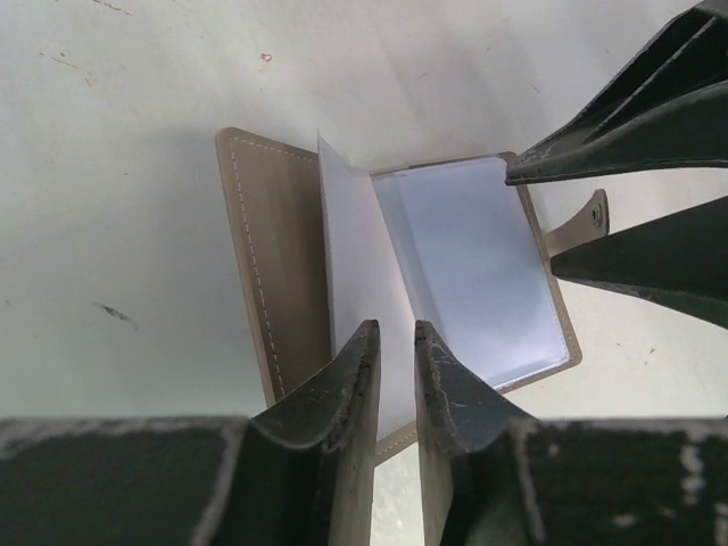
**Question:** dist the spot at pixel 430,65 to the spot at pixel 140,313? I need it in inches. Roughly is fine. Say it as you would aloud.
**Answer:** Seven inches.

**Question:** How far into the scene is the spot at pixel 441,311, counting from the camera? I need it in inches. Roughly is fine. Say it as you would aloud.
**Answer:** Eight inches.

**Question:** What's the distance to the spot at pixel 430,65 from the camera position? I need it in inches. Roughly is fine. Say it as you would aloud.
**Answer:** Nine inches.

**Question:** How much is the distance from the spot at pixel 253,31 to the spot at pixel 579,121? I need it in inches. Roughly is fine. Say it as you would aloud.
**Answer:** Five inches.

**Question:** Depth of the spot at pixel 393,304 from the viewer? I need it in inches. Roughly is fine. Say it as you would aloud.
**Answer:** Seven inches.

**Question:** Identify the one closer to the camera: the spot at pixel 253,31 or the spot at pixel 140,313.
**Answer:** The spot at pixel 140,313.

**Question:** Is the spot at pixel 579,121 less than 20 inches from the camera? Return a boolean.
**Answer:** True

